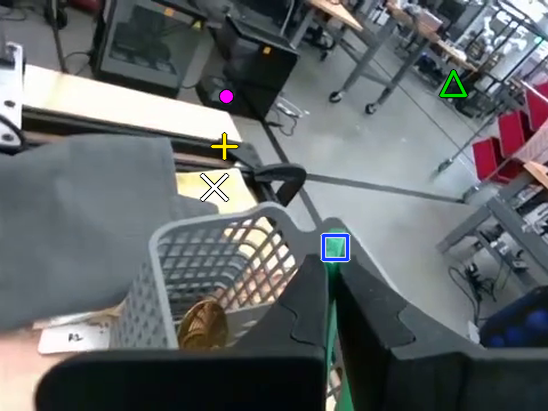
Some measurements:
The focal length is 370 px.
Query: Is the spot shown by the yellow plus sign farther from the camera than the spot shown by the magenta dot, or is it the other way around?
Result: spot shown by the magenta dot
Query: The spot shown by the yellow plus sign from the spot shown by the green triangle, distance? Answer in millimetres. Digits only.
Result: 5732
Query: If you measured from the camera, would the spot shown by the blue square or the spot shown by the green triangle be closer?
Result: spot shown by the blue square
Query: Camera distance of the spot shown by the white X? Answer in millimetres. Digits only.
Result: 477
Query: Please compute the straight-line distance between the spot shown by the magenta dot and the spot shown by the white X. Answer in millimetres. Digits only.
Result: 2008
